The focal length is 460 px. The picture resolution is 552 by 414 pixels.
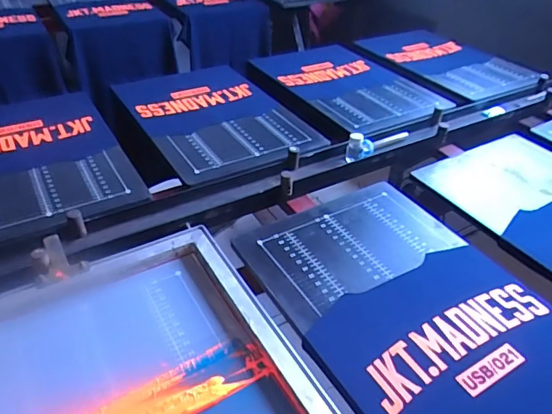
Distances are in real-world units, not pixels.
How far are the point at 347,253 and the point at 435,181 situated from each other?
34.5cm

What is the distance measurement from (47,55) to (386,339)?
5.227 feet

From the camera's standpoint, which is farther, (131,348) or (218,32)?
(218,32)

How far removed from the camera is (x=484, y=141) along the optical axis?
3.866 ft

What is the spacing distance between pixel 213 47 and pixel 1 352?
5.008ft

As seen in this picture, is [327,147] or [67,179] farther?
[327,147]

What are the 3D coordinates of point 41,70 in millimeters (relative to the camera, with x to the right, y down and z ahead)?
(-864, -505, 1683)

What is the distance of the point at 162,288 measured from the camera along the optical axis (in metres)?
0.760

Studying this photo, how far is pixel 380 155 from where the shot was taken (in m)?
1.051

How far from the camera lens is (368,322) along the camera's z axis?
73.3cm

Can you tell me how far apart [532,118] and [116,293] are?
4.030 ft

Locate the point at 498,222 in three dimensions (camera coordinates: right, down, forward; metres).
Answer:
(0.450, 0.032, 0.923)

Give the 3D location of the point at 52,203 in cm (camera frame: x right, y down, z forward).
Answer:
(-45.3, -0.8, 92.5)

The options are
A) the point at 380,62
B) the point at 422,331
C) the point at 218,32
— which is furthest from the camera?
the point at 218,32

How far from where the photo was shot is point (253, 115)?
123.6 centimetres

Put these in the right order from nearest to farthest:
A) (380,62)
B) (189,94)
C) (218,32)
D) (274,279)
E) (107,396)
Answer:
1. (107,396)
2. (274,279)
3. (189,94)
4. (380,62)
5. (218,32)

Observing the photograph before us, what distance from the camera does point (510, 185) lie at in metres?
1.005

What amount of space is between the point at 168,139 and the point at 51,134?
0.291 m

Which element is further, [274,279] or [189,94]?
[189,94]

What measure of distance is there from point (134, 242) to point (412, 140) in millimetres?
721

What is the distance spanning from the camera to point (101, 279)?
74.9cm

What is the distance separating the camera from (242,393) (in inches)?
24.70

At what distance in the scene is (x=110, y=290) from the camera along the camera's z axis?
2.427 ft
